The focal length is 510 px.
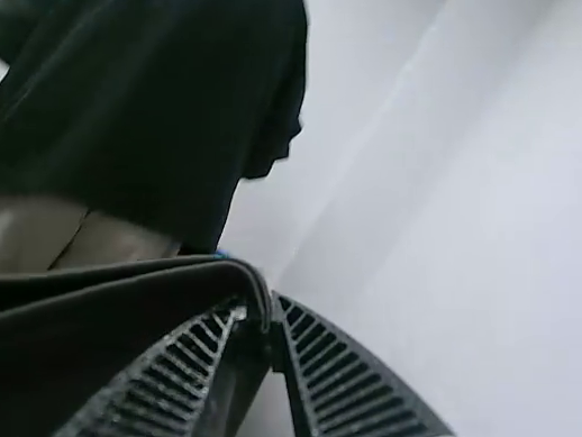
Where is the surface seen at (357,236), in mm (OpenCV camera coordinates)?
(186, 50, 1418)

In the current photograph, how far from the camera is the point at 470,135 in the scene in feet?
3.915

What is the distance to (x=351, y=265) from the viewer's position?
4.549 ft

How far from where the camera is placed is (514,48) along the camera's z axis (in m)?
1.193

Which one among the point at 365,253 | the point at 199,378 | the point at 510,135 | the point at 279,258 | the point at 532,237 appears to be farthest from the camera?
the point at 279,258

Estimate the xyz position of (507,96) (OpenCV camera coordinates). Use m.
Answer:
(0.483, -0.274, 1.142)

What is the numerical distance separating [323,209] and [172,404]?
59.39 inches

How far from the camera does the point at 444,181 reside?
1204mm

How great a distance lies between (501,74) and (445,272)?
496 mm

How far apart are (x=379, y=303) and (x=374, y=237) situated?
205mm

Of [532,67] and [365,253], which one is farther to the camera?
[365,253]

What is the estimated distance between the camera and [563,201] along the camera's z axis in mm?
879

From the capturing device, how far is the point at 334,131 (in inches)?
61.51

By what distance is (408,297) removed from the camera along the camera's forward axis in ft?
3.706

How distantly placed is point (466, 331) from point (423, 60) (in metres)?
0.876

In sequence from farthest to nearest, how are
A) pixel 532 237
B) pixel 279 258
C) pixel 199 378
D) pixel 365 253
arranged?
pixel 279 258
pixel 365 253
pixel 532 237
pixel 199 378

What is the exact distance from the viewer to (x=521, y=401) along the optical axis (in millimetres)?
767

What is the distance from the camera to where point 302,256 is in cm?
160.9

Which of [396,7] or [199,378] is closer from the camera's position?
[199,378]

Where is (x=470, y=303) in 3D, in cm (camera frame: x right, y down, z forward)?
(33.6, 16.0, 96.1)

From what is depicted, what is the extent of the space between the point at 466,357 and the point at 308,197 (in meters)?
0.795

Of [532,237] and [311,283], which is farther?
[311,283]

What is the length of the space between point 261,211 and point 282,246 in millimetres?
129
